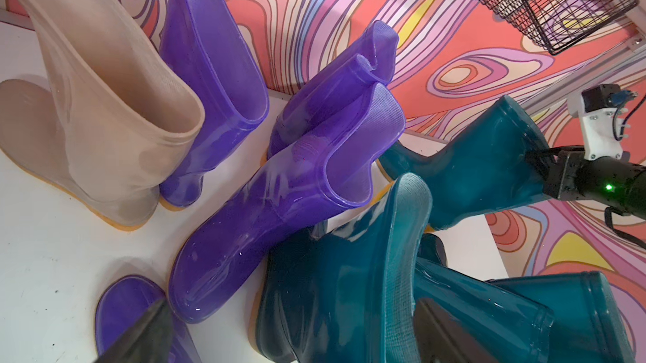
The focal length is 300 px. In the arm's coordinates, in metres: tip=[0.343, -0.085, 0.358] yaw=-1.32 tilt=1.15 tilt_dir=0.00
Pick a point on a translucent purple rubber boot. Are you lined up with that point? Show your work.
Translucent purple rubber boot: at (363, 64)
Where the gripper would land if lowered vertically: (146, 356)
Error right in the image ≈ 0.129 m
Error up in the image ≈ 0.251 m
Image right, in the arm's axes = (cos(yaw), sin(yaw)) = (cos(-1.32), sin(-1.32)) = (0.248, -0.969)
Image up, in the arm's axes = (-sin(yaw), cos(yaw)) = (0.969, 0.248)
Move = error right * image right + error up * image up = 0.129 * (0.248, -0.969) + 0.251 * (0.969, 0.248) = (0.275, -0.063) m
New position = tip + move = (0.343, -0.085) + (0.275, -0.063) = (0.618, -0.148) m
Length of the move = sqrt(0.275^2 + (-0.063)^2) = 0.282 m
Lined up (within 0.02 m)? 0.282 >= 0.02, so no
